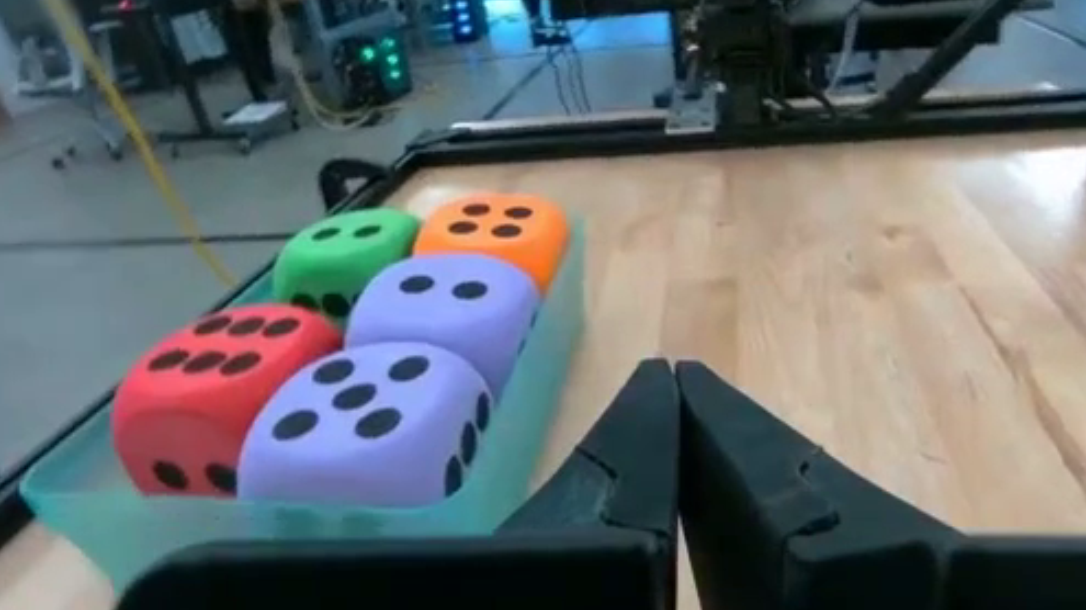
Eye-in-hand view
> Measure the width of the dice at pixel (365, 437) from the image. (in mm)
About 88 millimetres.
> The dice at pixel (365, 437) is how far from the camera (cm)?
About 25.2 centimetres.
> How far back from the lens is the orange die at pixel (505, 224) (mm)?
About 403 millimetres.
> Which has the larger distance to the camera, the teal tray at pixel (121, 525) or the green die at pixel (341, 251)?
The green die.
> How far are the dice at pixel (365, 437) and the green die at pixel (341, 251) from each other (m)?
About 0.171 metres.
